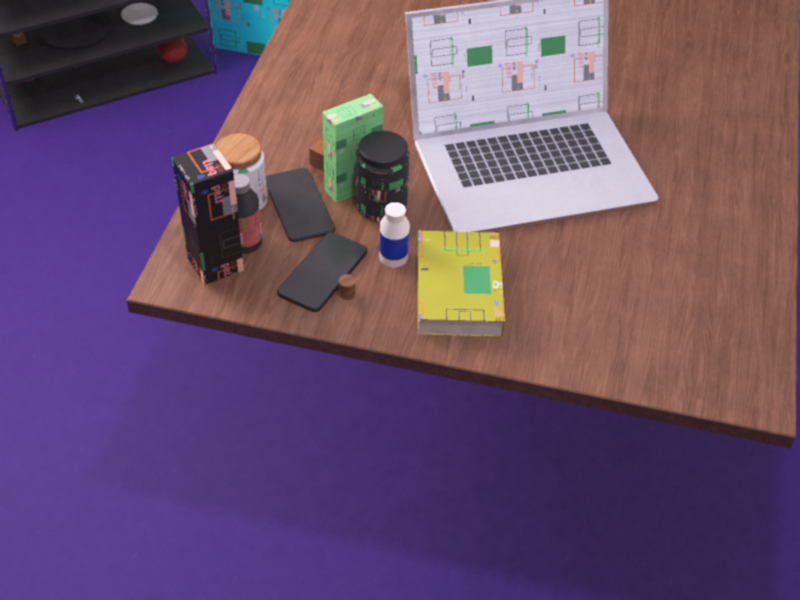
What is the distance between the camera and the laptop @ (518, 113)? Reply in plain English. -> Around 2.00 m.
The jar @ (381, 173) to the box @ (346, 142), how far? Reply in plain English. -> ~0.08 m
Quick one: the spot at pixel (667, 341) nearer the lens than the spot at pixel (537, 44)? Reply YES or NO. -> YES.
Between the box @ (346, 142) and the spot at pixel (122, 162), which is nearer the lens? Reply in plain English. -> Should be the box @ (346, 142).
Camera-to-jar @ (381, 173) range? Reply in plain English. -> I'd say 1.77 m.
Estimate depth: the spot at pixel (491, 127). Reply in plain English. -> 2.00 m, roughly.
